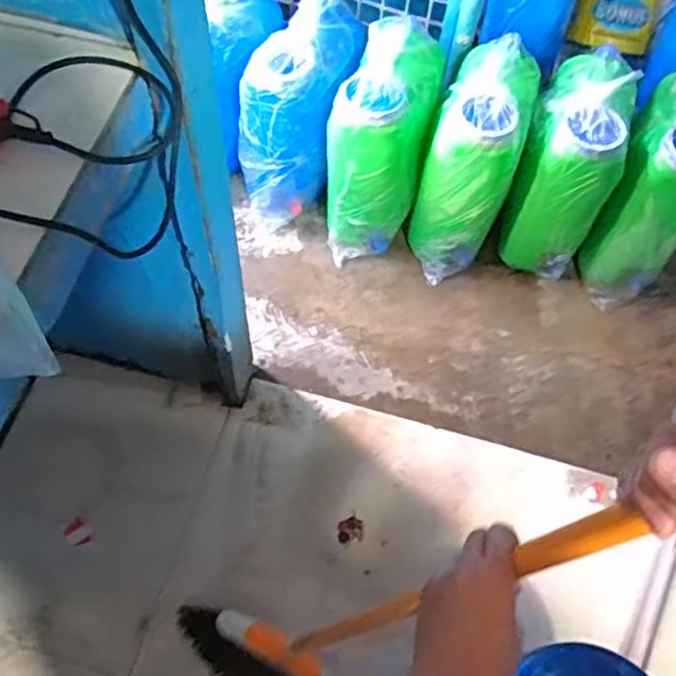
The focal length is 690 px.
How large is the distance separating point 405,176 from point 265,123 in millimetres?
317

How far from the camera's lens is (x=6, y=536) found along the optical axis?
1300mm

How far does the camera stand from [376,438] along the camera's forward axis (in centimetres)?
140.4

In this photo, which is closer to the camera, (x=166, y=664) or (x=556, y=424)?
(x=166, y=664)

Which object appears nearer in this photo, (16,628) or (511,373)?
(16,628)

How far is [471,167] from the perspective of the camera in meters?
1.352

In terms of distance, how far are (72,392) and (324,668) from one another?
2.313 ft

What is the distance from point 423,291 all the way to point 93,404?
2.555 feet

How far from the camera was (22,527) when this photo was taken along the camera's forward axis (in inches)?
51.68

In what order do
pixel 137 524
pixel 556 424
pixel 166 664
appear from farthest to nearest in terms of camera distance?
pixel 556 424 > pixel 137 524 > pixel 166 664

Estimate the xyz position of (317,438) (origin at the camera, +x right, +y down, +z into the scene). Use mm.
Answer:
(-43, 205, 1415)

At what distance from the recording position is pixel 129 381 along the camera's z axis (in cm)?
138.1

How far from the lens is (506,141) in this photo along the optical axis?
134.9 centimetres

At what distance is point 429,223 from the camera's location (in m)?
1.558

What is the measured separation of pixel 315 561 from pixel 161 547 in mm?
308

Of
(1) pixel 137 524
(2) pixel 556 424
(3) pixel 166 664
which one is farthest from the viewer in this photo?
(2) pixel 556 424

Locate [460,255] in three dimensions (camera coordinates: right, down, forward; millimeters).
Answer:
(284, -191, 1609)

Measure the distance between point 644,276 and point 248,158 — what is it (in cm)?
93.9

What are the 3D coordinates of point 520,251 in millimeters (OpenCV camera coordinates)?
(424, -201, 1617)

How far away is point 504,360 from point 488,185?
397 mm

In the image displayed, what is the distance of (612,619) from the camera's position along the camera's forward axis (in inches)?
54.47

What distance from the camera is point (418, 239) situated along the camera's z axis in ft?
5.359
